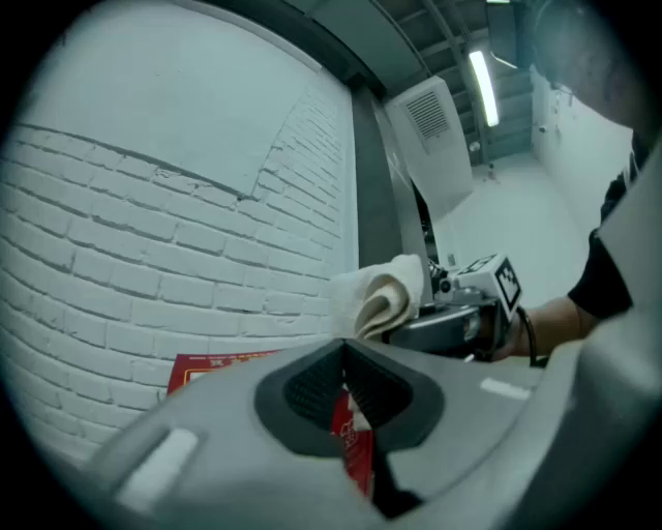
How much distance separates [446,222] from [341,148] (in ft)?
9.06

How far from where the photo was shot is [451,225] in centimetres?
252.9

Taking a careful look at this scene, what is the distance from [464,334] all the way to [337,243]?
56.3 centimetres

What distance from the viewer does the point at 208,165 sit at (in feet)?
1.04

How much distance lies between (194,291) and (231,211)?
0.22 m

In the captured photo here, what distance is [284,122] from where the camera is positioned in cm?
53.7

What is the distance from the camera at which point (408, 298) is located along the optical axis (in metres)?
0.13

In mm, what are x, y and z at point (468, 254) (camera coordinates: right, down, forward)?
(2323, -161, 2253)

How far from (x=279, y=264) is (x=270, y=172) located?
320 mm

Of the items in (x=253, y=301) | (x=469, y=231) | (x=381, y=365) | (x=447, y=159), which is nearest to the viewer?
(x=381, y=365)

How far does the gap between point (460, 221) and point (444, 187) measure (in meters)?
0.69

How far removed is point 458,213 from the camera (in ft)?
8.01

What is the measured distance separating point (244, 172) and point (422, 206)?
345.4 centimetres

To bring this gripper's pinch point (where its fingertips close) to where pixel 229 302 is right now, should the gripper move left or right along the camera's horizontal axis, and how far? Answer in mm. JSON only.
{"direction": "left", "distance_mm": 264}

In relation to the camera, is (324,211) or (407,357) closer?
(407,357)

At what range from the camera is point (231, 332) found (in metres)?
0.31

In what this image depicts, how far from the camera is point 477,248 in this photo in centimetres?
215.0

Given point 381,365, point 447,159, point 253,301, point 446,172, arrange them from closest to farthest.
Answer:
1. point 381,365
2. point 253,301
3. point 447,159
4. point 446,172

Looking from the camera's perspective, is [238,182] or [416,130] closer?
[238,182]

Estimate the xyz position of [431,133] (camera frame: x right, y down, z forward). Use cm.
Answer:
(123.4, -167.5, 145.8)

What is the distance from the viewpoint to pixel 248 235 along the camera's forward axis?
0.39 meters

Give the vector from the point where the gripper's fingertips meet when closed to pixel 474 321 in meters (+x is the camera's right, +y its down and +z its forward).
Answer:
(0.125, 0.003, 0.006)

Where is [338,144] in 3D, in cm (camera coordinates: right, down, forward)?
(1.9, -72.5, 81.5)

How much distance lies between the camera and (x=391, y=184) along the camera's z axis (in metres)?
0.62

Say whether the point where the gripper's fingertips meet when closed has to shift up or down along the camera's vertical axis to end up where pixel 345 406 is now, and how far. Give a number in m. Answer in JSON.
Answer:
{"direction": "down", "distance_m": 0.205}

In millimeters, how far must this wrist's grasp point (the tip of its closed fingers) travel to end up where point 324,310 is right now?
438

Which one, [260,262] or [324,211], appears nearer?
[260,262]
